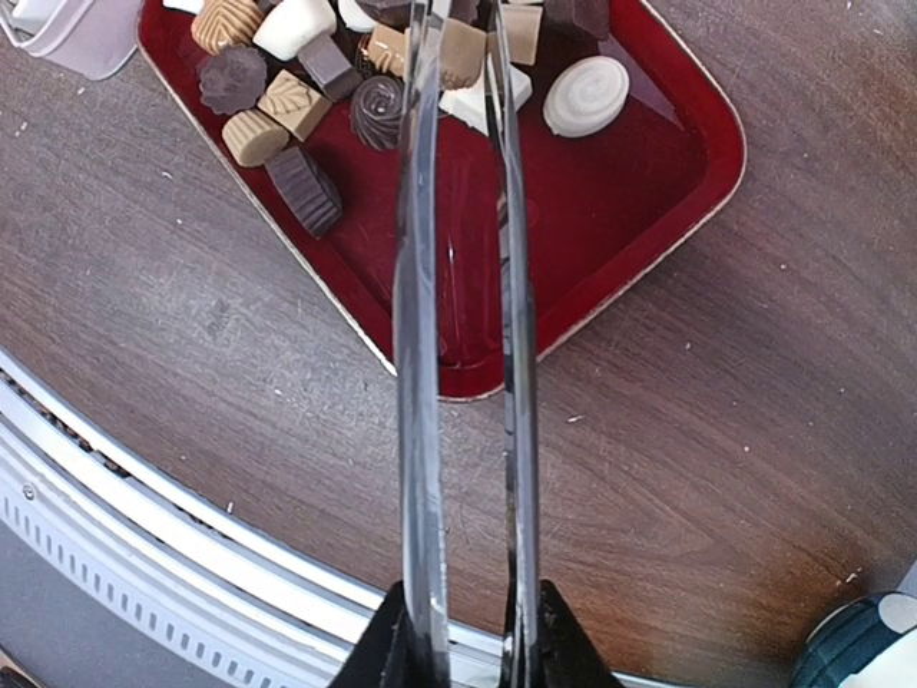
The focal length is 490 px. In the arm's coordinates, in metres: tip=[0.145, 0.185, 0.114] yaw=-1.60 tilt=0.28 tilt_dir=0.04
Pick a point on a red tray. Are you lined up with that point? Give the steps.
Red tray: at (619, 194)
Going straight down, the gripper lands at: (478, 438)
Error right in the image ≈ 0.059 m
Error up in the image ≈ 0.099 m
Image right, in the arm's axes = (cos(yaw), sin(yaw)) = (cos(-1.60), sin(-1.60)) = (-0.029, -1.000)
Image up, in the arm's axes = (-sin(yaw), cos(yaw)) = (1.000, -0.029)
Move = error right × image right + error up × image up = 0.059 × (-0.029, -1.000) + 0.099 × (1.000, -0.029) = (0.097, -0.062) m
Target = tip + move = (0.145, 0.185) + (0.097, -0.062) = (0.242, 0.123) m
Length of the move = √(0.097² + (-0.062)²) = 0.115 m
Lined up (within 0.02 m)? 0.115 ≥ 0.02, so no
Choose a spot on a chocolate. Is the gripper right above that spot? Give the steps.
Chocolate: at (310, 194)
Going straight down, the gripper lands at: (478, 438)
Error right in the image ≈ -0.057 m
Error up in the image ≈ 0.098 m
Image right, in the arm's axes = (cos(yaw), sin(yaw)) = (cos(-1.60), sin(-1.60)) = (-0.029, -1.000)
Image up, in the arm's axes = (-sin(yaw), cos(yaw)) = (1.000, -0.029)
Move = error right × image right + error up × image up = -0.057 × (-0.029, -1.000) + 0.098 × (1.000, -0.029) = (0.100, 0.054) m
Target = tip + move = (0.145, 0.185) + (0.100, 0.054) = (0.245, 0.239) m
Length of the move = √(0.100² + 0.054²) = 0.114 m
Lined up (within 0.02 m)? 0.114 ≥ 0.02, so no
